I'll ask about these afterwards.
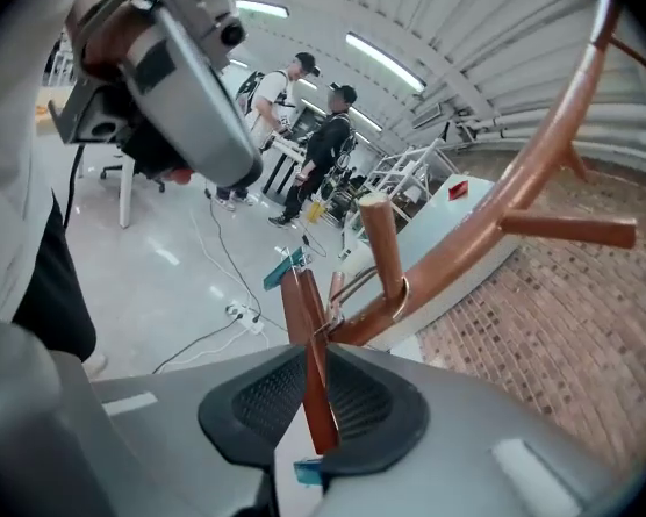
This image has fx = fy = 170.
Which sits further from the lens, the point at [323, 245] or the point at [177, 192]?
The point at [323, 245]
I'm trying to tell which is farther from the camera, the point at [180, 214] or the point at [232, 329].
The point at [180, 214]
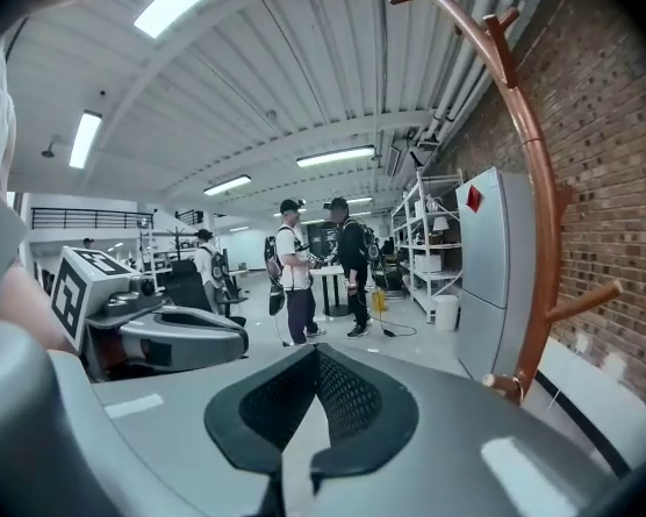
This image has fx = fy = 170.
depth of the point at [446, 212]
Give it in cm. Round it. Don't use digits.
One hundred ninety-one centimetres
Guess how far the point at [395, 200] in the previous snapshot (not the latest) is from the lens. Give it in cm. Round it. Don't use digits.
Two hundred twenty-two centimetres
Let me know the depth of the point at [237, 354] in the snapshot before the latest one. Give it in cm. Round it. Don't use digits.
Eighty centimetres
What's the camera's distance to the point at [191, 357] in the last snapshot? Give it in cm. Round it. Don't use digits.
Ten centimetres
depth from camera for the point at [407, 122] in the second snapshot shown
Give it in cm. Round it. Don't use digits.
One hundred eighty-eight centimetres
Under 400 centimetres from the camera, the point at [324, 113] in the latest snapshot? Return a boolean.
True
